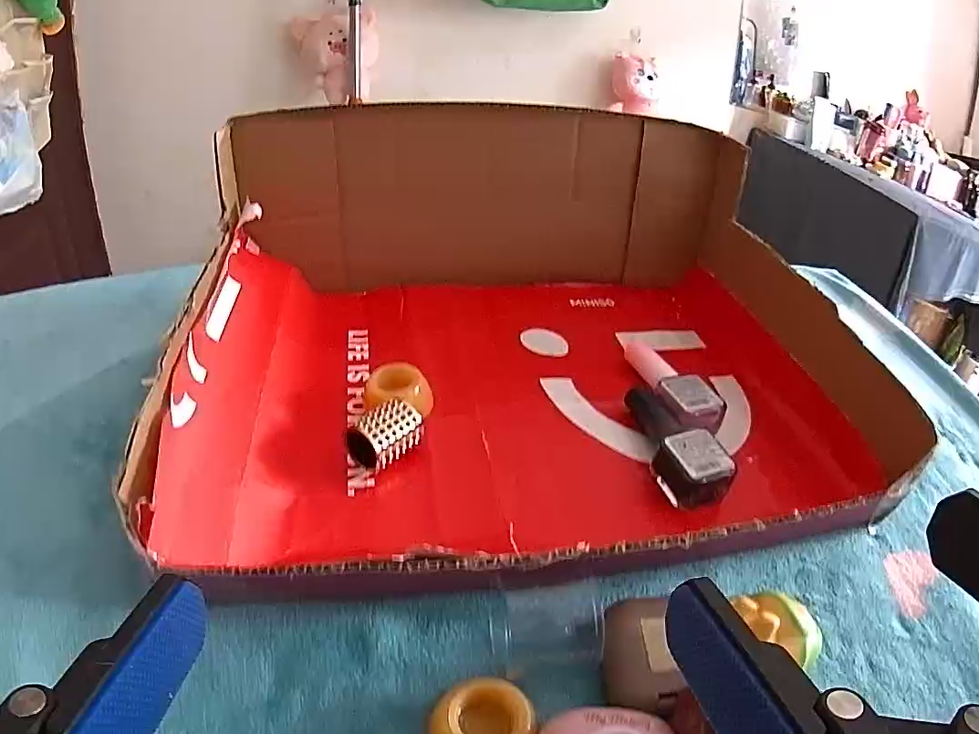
Q1. the studded metal cylinder how wide
A1. 2.6 centimeters

Q2. Roughly how long would you say the studded metal cylinder is?
A2. 3.8 centimeters

Q3. what depth is the studded metal cylinder at
A3. 25.5 centimeters

Q4. What depth does the camera see the red paper sheet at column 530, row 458 at?
A4. 27.2 centimeters

Q5. Tell me how far into the scene the cardboard box at column 409, row 198 sits, measured from the camera.
A5. 36.3 centimeters

